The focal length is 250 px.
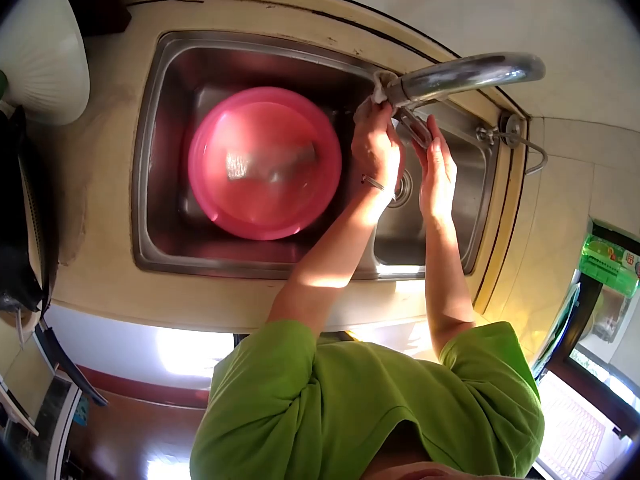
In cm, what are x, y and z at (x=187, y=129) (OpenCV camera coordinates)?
(-27.0, -22.4, 41.2)

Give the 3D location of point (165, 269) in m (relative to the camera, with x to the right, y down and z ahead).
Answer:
(-0.241, 0.047, 0.331)

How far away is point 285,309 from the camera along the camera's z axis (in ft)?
0.945

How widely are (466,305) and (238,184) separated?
46.9 cm

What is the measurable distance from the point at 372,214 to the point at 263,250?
0.259m

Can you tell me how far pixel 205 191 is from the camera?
429 millimetres

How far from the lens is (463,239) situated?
560 mm

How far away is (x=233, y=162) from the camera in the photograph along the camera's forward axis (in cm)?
45.2

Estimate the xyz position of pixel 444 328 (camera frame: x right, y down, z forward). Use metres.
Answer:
(0.194, 0.139, 0.331)

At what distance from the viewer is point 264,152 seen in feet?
1.489

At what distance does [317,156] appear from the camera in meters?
0.485

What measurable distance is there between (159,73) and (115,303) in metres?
0.372

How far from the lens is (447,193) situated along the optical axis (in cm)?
28.1

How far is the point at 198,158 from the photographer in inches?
15.75

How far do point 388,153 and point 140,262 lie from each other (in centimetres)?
39.0

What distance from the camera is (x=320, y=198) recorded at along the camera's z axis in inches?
19.29
